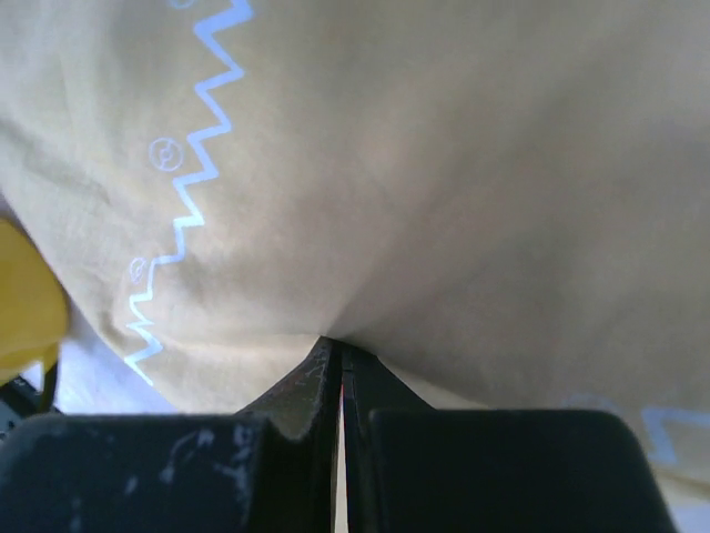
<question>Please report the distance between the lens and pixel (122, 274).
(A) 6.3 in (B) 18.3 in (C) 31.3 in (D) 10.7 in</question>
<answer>A</answer>
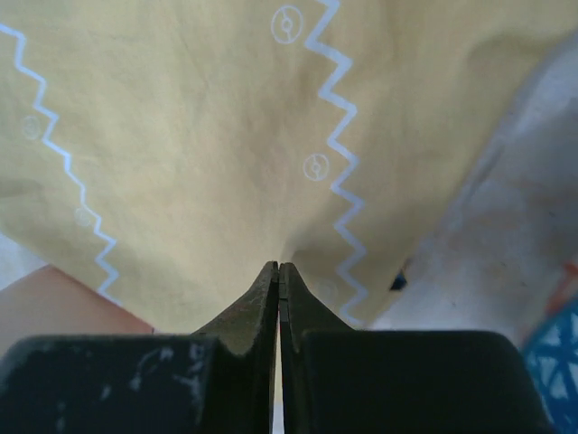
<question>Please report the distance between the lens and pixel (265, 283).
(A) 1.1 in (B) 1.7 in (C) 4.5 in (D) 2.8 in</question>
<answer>C</answer>
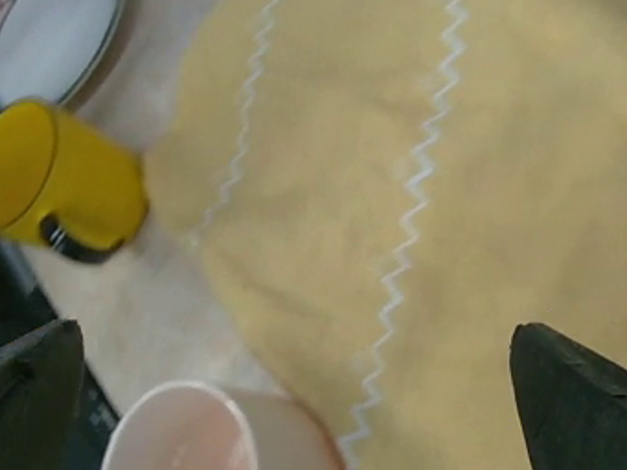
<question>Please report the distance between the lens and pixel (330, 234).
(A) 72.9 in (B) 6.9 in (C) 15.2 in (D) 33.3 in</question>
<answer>C</answer>
